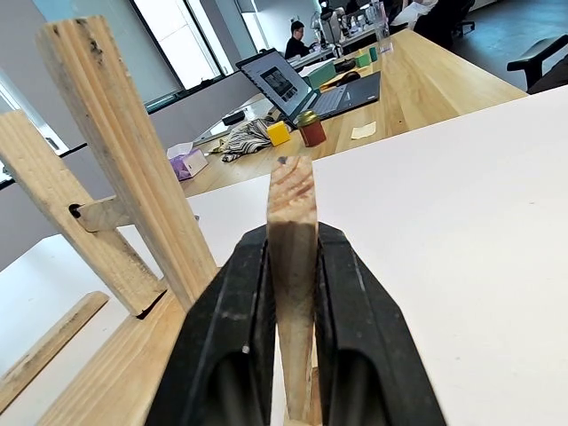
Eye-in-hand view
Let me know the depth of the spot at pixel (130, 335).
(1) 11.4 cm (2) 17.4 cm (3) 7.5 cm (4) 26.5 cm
4

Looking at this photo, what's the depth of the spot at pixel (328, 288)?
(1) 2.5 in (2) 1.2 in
1

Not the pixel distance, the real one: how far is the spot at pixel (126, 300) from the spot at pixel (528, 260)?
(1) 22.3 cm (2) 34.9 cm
2

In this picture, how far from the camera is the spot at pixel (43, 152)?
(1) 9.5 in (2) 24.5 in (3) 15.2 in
1

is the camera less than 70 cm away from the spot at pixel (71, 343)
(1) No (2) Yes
2

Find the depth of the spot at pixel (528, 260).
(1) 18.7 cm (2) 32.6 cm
1

